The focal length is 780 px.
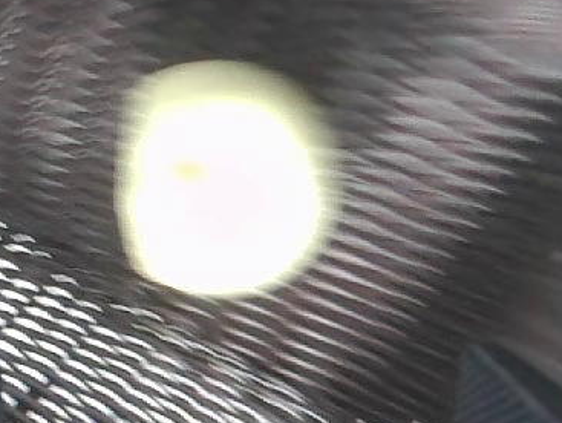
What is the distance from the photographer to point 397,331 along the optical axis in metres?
0.224

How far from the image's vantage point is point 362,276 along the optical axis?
22.3 centimetres

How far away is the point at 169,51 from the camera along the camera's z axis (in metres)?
0.221

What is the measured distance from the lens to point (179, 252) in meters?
0.229

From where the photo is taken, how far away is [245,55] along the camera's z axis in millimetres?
218

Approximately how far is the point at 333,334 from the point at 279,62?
7.9 centimetres

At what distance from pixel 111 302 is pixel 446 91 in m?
0.115

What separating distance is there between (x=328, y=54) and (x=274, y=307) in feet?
0.241

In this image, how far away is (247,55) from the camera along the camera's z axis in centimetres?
21.8

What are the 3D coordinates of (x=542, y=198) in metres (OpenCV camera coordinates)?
(0.068, -0.003, 0.212)

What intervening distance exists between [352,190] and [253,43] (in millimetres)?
49

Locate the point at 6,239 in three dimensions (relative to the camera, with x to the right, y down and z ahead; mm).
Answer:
(-85, 9, 238)

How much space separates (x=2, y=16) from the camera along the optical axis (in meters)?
0.228

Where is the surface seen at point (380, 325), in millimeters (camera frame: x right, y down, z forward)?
(28, 32, 225)

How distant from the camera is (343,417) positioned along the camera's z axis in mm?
231

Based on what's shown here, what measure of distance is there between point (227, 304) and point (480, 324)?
0.071 m

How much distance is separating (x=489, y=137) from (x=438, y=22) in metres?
0.033

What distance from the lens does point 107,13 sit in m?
0.222
